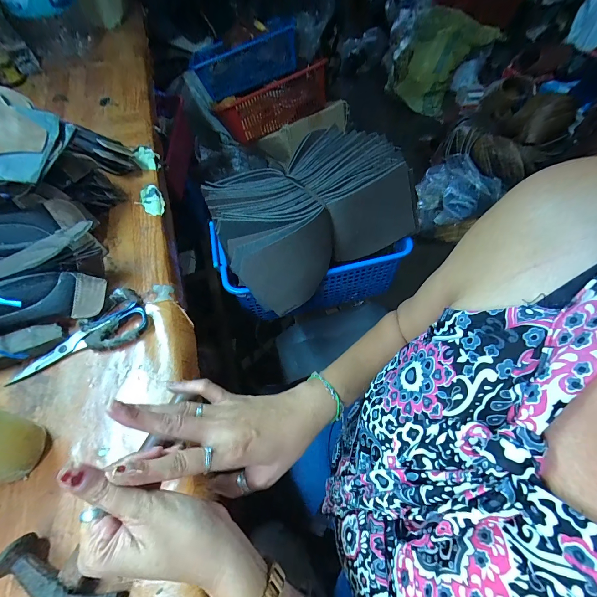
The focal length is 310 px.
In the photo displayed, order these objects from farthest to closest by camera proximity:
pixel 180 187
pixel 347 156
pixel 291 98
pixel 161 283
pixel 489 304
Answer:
pixel 291 98 → pixel 180 187 → pixel 347 156 → pixel 161 283 → pixel 489 304

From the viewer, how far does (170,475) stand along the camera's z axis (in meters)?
0.233

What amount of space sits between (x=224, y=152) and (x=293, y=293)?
124.9 cm

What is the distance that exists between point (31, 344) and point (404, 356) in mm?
465

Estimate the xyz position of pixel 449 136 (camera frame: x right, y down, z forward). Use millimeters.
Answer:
(791, -851, 1648)

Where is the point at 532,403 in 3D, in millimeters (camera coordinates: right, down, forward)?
(123, 55, 164)

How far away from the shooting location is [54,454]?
35.6 centimetres

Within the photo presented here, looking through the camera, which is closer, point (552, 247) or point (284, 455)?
point (552, 247)

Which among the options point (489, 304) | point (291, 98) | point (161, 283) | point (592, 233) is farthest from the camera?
point (291, 98)

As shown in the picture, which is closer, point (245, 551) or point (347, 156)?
point (245, 551)

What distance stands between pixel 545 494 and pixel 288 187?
65.0cm

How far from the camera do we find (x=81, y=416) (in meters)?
0.380

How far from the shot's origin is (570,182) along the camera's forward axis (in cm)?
18.7

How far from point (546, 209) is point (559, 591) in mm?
197

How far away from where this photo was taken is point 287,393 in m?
0.327

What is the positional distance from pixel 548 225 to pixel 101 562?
350 mm

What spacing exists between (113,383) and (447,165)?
1.670 m

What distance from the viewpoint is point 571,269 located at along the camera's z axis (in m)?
0.177

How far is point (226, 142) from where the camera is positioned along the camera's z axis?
1.646 m

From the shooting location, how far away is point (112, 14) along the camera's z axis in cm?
120.5

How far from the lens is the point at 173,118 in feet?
4.192

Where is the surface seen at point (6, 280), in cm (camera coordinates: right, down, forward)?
(-37.7, -2.4, 40.5)

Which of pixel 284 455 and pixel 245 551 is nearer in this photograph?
pixel 245 551
